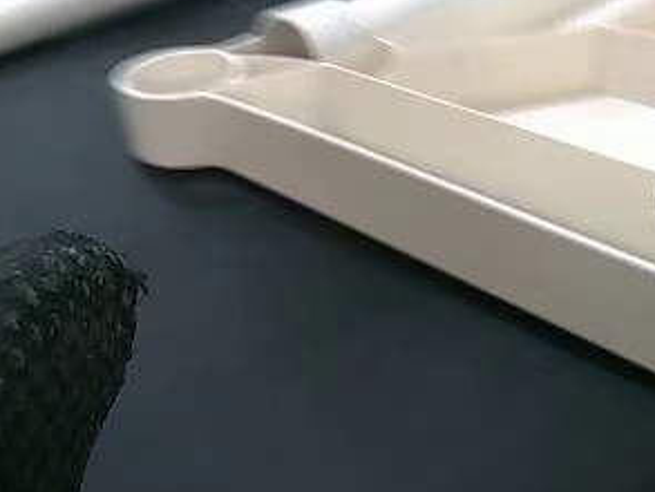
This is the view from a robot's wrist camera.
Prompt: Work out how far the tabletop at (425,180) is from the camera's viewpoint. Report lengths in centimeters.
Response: 30.8 centimeters

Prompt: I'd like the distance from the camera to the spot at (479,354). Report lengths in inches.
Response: 11.2 inches

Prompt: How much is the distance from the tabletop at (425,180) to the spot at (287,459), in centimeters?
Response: 10.7 centimeters

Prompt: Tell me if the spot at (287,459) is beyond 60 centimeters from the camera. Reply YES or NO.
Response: NO

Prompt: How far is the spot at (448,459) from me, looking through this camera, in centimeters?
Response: 25.1 centimeters

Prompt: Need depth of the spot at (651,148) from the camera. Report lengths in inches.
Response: 14.7 inches

